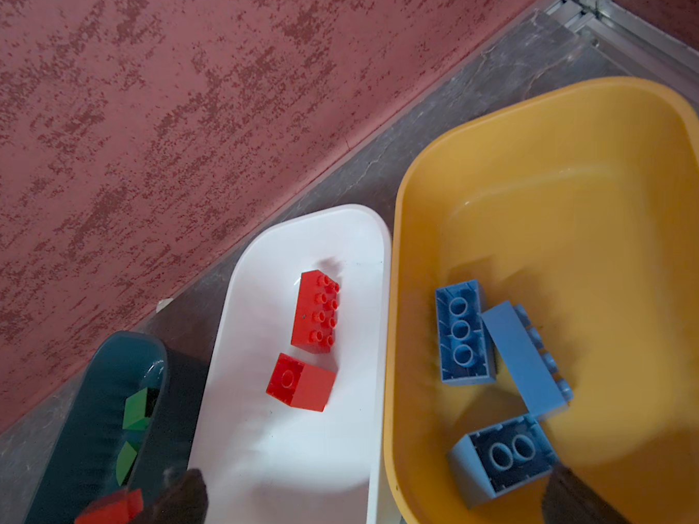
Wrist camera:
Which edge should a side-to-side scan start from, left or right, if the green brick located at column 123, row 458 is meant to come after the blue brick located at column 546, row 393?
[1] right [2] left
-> [1] right
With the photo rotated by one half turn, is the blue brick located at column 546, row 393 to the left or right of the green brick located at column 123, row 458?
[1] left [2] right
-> [1] left
